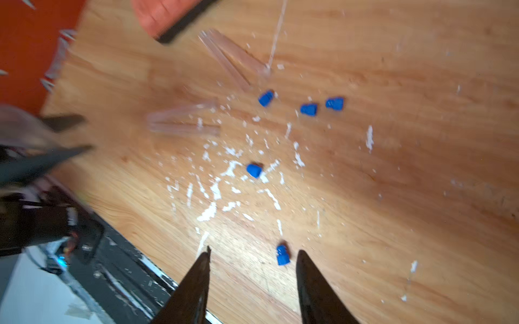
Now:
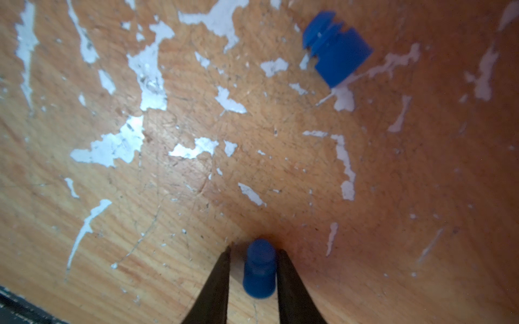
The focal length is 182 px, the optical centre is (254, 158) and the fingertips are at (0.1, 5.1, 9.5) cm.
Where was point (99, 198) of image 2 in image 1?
[205, 232]
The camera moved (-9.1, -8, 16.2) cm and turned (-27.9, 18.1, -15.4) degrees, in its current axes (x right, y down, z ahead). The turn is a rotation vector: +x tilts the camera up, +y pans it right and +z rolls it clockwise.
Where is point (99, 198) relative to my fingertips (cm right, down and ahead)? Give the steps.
Match in image 1: (205, 232)
Lens distortion: small, but non-square pixels can throw off triangulation
Depth by eye ≈ 8.9 cm
Right of the camera ≈ -7.5 cm
Down from the camera ≈ 1.8 cm
From the fingertips = (right, down, depth) − fingertips = (-7.5, 1.8, 8.9) − (0.1, 5.1, 9.5) = (-7.6, -3.3, -0.6) cm
Between the fingers? no
